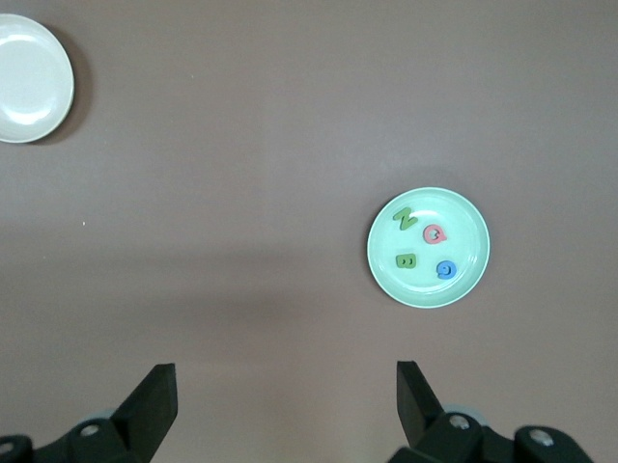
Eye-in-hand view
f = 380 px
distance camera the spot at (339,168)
Approx. 61.9 cm.

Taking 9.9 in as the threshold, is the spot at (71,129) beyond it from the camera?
Yes.

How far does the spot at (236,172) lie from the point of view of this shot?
Approx. 62.5 cm.

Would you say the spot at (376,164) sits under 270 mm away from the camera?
No.

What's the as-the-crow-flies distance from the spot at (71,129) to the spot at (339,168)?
Approx. 45.7 cm.

